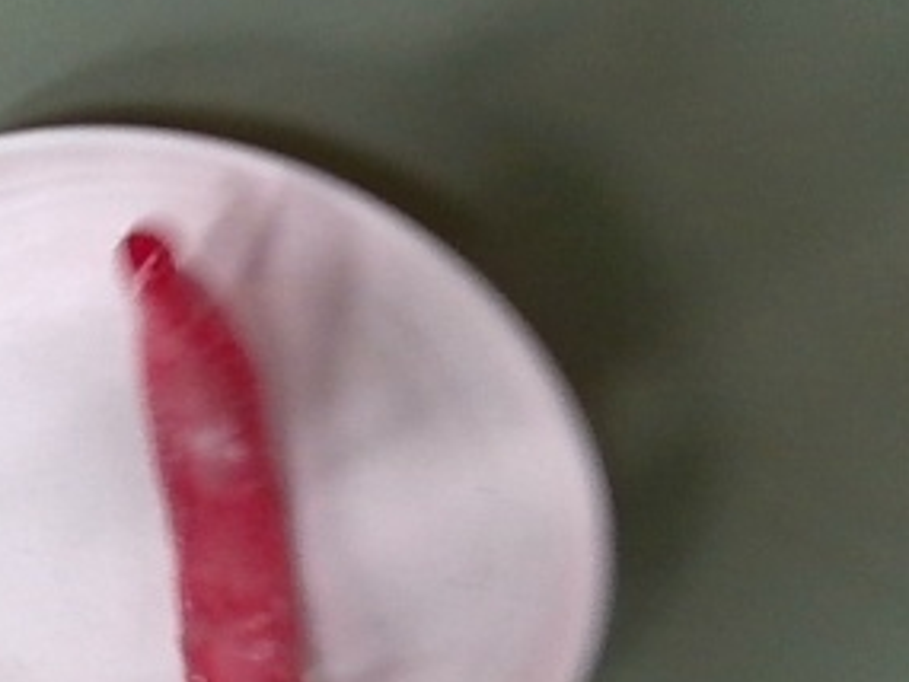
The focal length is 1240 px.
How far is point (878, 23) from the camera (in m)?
0.241
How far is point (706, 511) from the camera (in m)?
0.292
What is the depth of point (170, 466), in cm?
27.6
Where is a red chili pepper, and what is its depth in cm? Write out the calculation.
Position in the image: (208, 412)
Endpoints: (177, 550), (288, 535)
Apparent span = √((288 - 177)² + (550 - 535)²) = 112 px
Real span ≈ 2.6 cm
Depth = focal length · real span / apparent span = 1240 · 2.6 / 112 = 28.8 cm
